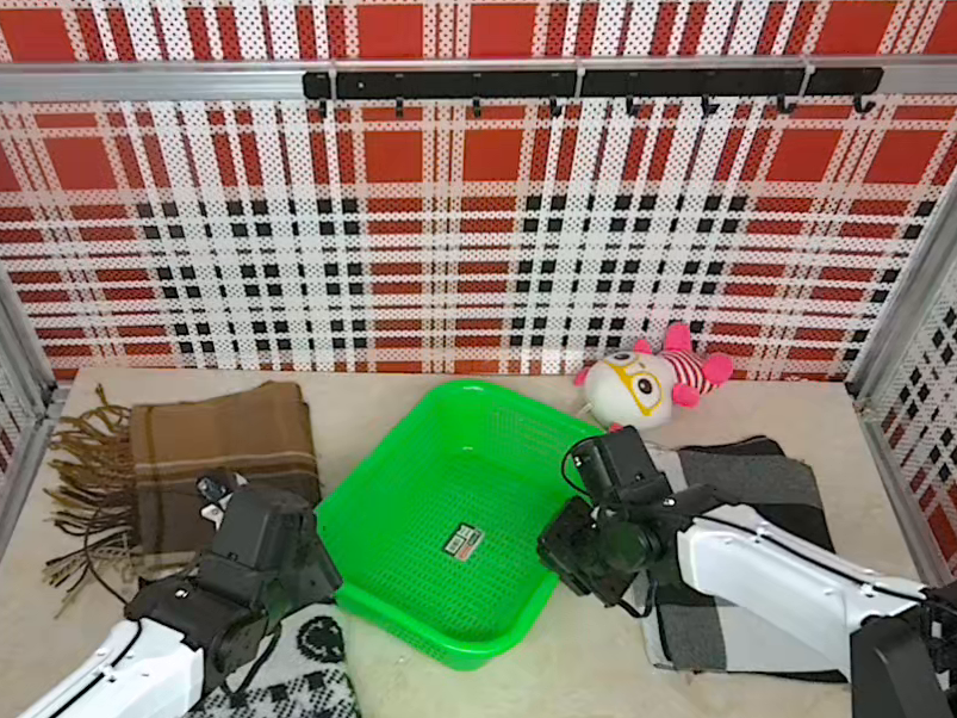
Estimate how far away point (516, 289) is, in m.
1.182
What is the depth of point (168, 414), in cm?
118.0
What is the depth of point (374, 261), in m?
1.139
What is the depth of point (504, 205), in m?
1.074
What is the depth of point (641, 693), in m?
0.946
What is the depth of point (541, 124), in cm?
98.1
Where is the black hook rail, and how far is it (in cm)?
(474, 85), 89.4 cm
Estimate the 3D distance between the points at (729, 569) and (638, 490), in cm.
13.8
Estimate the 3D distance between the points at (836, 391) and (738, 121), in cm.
45.2
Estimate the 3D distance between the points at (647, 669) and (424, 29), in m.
0.715
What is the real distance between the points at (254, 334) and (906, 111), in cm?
84.3
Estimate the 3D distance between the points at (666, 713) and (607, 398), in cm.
41.1
